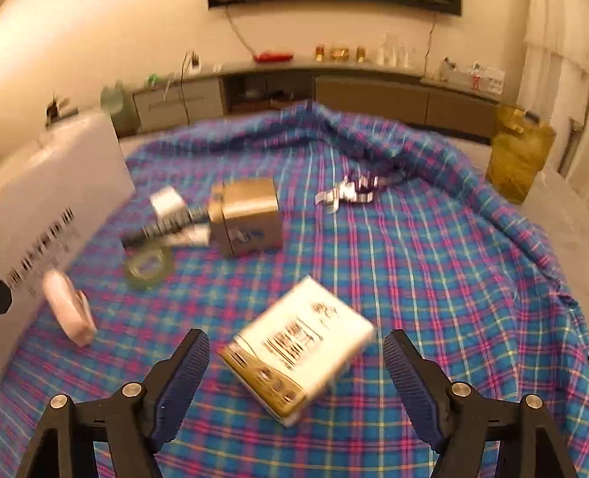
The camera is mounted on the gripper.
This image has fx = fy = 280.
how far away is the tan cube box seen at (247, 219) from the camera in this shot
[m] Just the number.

0.190

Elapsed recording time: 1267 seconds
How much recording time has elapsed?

The elapsed recording time is 1267 seconds.

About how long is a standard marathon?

A standard marathon is about 42.2 kilometers long.

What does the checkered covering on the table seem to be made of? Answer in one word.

Fabric

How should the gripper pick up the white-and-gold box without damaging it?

Grip its sides gently.

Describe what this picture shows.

A two-fingered gripper is over a table covered with a dark blue checkered cloth, with a white-and-gold box between its fingers and several other small items around it.

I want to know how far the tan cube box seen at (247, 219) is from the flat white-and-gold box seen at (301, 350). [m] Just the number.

0.104

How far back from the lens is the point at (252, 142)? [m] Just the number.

0.354

